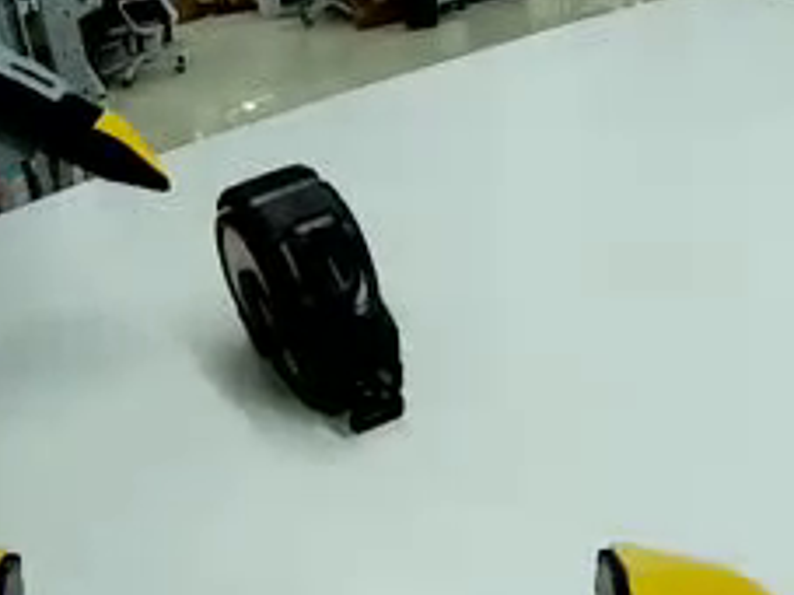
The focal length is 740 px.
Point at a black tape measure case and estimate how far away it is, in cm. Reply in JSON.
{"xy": [288, 239], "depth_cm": 27.6}
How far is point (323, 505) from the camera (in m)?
0.25
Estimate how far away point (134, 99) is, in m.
3.93
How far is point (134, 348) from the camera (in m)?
0.37
